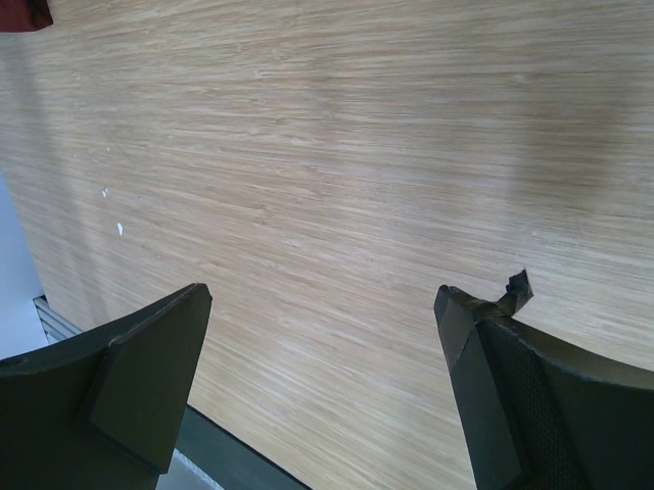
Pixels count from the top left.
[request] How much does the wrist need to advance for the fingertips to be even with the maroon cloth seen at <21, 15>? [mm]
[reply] 314
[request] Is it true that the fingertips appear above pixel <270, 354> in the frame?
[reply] yes
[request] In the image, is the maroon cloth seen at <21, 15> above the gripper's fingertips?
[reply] yes
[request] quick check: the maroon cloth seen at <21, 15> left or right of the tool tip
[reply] left
